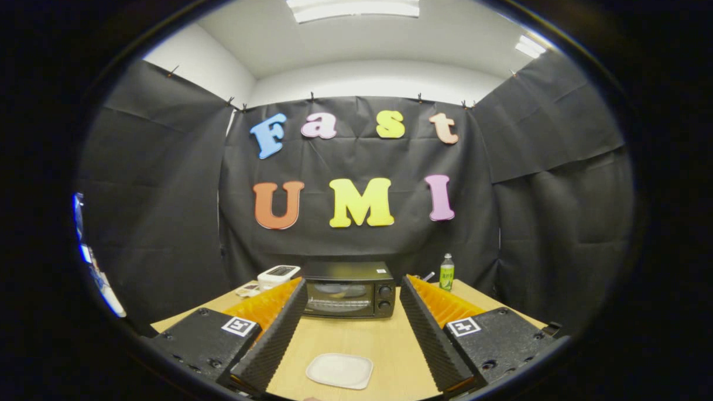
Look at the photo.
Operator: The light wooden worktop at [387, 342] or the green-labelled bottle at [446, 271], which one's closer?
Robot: the light wooden worktop
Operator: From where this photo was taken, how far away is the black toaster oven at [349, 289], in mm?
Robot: 504 mm
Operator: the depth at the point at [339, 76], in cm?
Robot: 172.2 cm
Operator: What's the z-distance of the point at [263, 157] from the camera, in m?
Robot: 1.097 m
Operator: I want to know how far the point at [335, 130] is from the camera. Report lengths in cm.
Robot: 116.4 cm
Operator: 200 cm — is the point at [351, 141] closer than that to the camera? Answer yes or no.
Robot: yes
